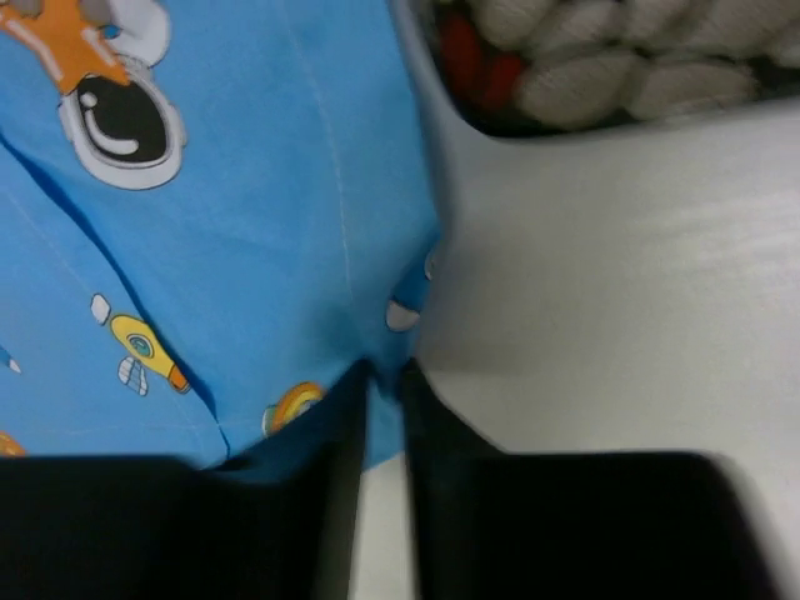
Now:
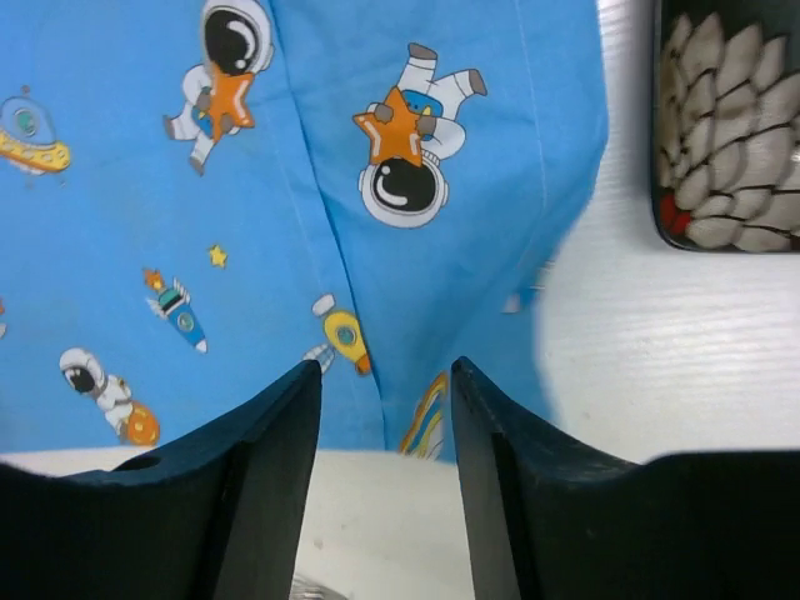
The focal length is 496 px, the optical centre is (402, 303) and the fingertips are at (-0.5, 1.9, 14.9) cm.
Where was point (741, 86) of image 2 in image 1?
out of view
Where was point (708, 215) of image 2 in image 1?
[567, 49]
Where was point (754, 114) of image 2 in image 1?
out of view
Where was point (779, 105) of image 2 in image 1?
out of view
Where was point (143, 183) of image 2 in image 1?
out of view
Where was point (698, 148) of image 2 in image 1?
out of view
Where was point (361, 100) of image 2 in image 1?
out of view
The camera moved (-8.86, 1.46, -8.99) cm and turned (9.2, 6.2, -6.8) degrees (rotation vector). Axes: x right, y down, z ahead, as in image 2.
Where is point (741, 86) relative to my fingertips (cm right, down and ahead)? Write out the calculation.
Same point in image 1: out of view, so can't triangulate
Depth by eye ≈ 16.2 cm
Right of the camera ≈ 11.3 cm
Down from the camera ≈ -7.2 cm
From the fingertips = (right, down, depth) − fingertips = (11.3, -7.2, 16.2) − (-0.5, 1.9, 14.9) = (11.8, -9.1, 1.3) cm
Would the fingertips close on that exact spot? no
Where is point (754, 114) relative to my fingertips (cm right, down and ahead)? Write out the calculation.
Same point in image 1: out of view, so can't triangulate
Depth by eye ≈ 16.3 cm
Right of the camera ≈ 11.7 cm
Down from the camera ≈ -6.3 cm
From the fingertips = (right, down, depth) − fingertips = (11.7, -6.3, 16.3) − (-0.5, 1.9, 14.9) = (12.2, -8.2, 1.4) cm
Would the fingertips close on that exact spot? no
